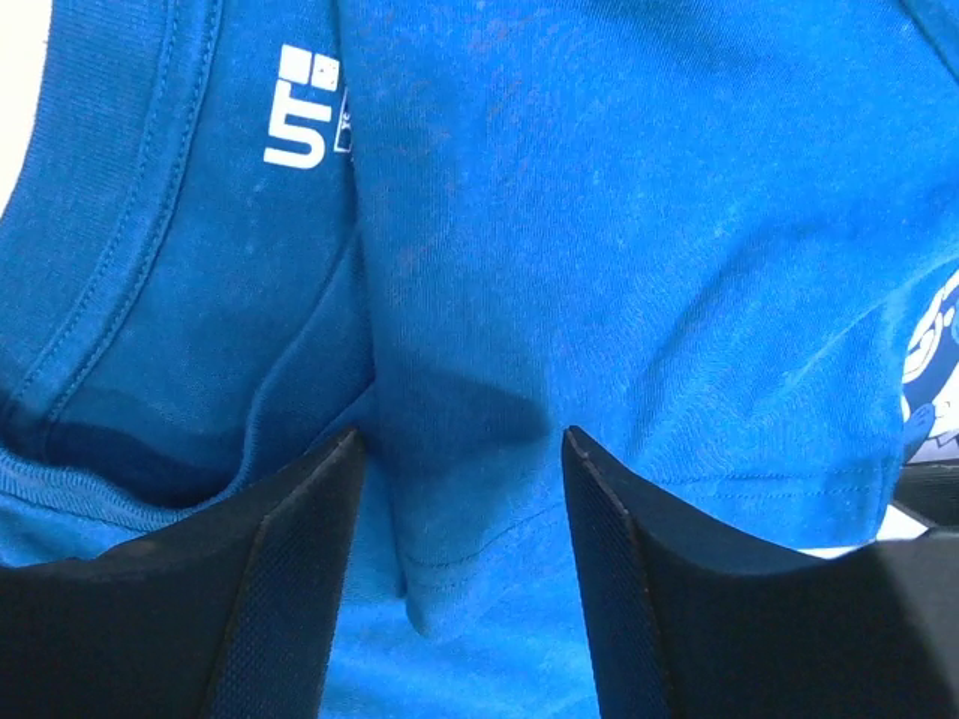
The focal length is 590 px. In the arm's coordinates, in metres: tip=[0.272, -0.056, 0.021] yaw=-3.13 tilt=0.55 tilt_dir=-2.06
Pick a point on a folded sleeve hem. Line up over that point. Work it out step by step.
Folded sleeve hem: at (427, 577)
Spot straight below the gripper: (458, 440)
Offset right in the image ≈ -0.010 m
Offset up in the image ≈ -0.035 m
Image right, in the arm's axes = (cos(yaw), sin(yaw)) = (cos(-3.13), sin(-3.13)) = (-1.000, -0.012)
Image up, in the arm's axes = (-sin(yaw), cos(yaw)) = (0.012, -1.000)
Move = offset right × image right + offset up × image up = -0.010 × (-1.000, -0.012) + (-0.035) × (0.012, -1.000) = (0.010, 0.035) m
Target = tip + move = (0.272, -0.056) + (0.010, 0.035) = (0.282, -0.021) m
Distance to move = √(0.010² + 0.035²) = 0.036 m
Already lined up (within 0.02 m)? 0.036 ≥ 0.02, so no
